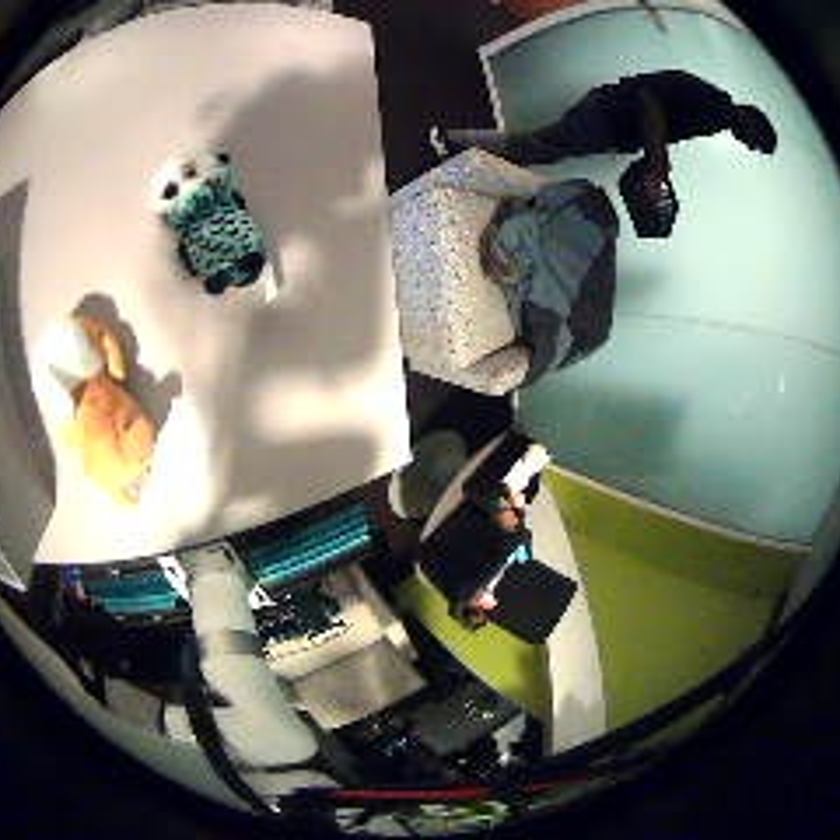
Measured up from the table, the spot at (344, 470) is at 0.0 centimetres.
